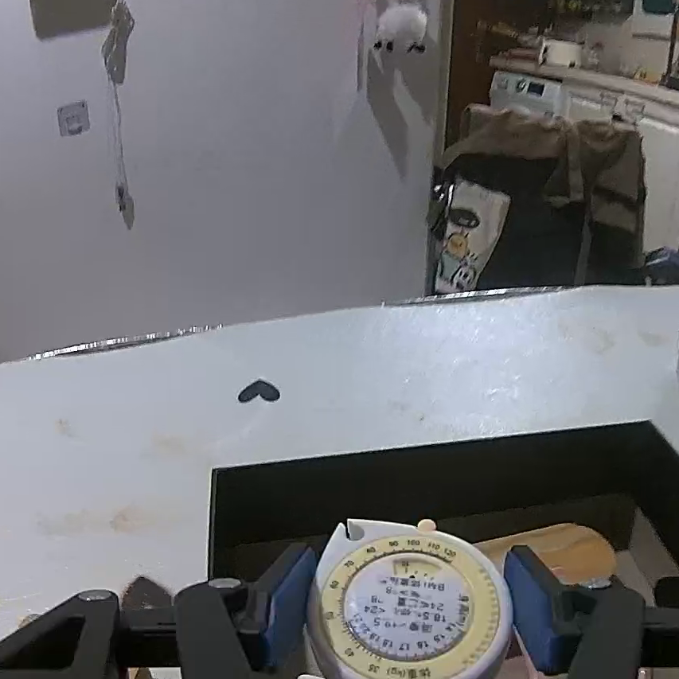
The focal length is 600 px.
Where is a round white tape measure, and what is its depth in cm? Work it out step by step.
Location: (409, 609)
Opposite edges: (310, 603), (509, 642)
Size in pixels = sqrt((509 - 310)^2 + (642 - 603)^2) = 203 px
True size: about 4.1 cm
Distance = focal length * true size / size in pixels = 600 * 4.1 / 203 = 12.1 cm
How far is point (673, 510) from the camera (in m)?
0.237
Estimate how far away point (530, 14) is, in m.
2.578
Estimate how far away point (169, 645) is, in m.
0.086
